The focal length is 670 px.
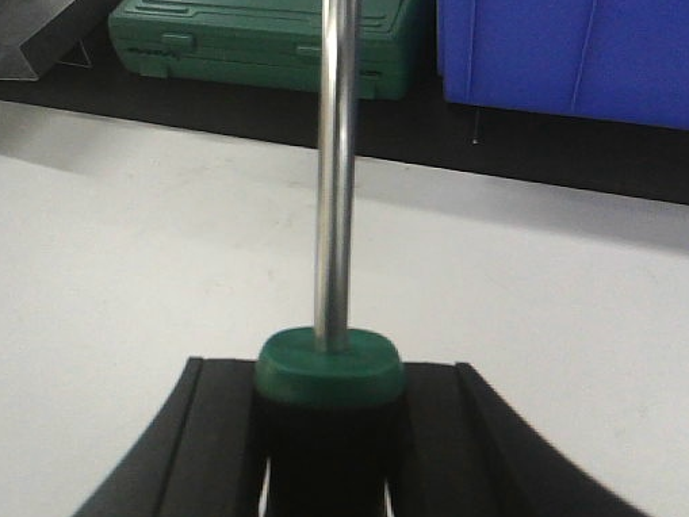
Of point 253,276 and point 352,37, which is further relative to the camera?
point 253,276

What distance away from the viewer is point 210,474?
3.34 inches

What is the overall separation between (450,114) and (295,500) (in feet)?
2.062

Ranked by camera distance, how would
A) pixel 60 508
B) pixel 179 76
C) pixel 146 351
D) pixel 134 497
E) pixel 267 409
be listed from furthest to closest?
pixel 179 76 → pixel 146 351 → pixel 60 508 → pixel 267 409 → pixel 134 497

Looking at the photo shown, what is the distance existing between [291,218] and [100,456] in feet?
0.902

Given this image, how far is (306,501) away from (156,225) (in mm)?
602

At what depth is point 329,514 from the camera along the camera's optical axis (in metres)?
0.105

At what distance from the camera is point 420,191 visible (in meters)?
0.674

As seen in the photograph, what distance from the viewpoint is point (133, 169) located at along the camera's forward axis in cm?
73.2

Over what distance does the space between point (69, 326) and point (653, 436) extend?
48.2cm

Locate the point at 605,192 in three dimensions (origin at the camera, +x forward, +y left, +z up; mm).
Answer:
(651, -251, 64)

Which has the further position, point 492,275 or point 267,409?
point 492,275

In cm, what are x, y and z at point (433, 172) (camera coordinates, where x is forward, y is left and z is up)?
(69.0, -9.2, 8.9)

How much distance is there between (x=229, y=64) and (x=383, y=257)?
28.7 centimetres

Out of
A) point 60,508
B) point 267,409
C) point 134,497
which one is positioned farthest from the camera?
point 60,508

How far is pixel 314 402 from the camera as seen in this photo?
0.100 meters

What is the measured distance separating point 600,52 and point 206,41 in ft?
1.305

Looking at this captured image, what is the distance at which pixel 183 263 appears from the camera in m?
0.637

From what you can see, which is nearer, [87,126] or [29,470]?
[29,470]

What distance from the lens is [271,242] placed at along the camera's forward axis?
64.5cm

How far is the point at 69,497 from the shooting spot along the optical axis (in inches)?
19.63

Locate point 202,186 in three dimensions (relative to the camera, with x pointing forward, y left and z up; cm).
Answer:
(70.5, 15.0, 7.7)

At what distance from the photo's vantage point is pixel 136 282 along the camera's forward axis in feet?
2.058
